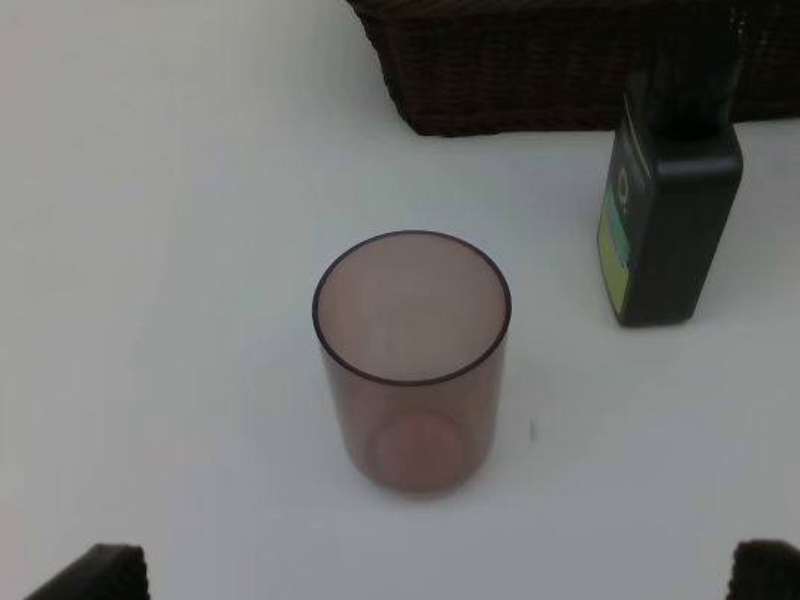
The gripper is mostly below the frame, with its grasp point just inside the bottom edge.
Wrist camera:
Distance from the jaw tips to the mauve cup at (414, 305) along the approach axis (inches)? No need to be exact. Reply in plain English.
Along the tool axis, the mauve cup at (414, 305) sits beyond the tool tip by 9 in.

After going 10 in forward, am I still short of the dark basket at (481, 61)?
yes

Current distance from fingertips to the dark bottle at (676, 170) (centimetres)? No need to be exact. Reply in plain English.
From the fingertips, the distance to the dark bottle at (676, 170) comes to 27 cm.

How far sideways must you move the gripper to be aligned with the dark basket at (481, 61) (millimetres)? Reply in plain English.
Relative to the jaws, the side-to-side position of the dark basket at (481, 61) is 34 mm to the right.

